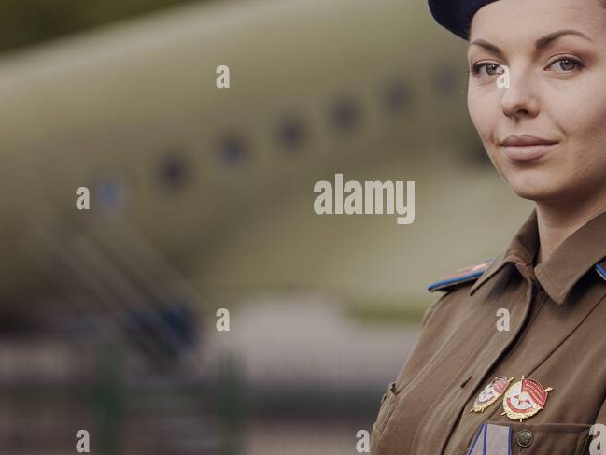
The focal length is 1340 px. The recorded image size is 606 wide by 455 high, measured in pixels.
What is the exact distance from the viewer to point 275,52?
17656mm

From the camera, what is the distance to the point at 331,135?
1850 centimetres

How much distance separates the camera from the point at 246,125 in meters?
17.4

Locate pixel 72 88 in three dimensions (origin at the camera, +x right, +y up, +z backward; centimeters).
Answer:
(-281, 170, -1656)

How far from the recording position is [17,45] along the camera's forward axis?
151ft

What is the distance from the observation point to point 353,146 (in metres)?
18.9

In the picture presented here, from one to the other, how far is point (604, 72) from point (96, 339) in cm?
1350

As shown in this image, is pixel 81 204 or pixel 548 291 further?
pixel 81 204

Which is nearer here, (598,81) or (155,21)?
(598,81)

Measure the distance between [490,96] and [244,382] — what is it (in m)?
10.3

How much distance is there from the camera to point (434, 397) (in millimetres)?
2735

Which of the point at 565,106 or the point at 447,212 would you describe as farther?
the point at 447,212

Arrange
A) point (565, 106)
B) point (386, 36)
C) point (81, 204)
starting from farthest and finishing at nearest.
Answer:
1. point (386, 36)
2. point (81, 204)
3. point (565, 106)

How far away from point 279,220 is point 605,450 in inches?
636

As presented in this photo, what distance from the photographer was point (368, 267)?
18.4m

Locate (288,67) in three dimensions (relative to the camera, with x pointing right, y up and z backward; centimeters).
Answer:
(-18, 211, -1774)

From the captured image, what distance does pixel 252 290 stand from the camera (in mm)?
18527

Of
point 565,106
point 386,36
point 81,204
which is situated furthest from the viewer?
point 386,36

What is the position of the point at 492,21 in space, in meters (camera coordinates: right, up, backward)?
(0.37, 0.40, -2.63)

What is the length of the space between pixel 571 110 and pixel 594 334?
16.9 inches

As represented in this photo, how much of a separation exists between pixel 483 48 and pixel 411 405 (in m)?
0.74

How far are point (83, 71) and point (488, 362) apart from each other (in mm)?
14615

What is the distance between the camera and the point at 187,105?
1682cm
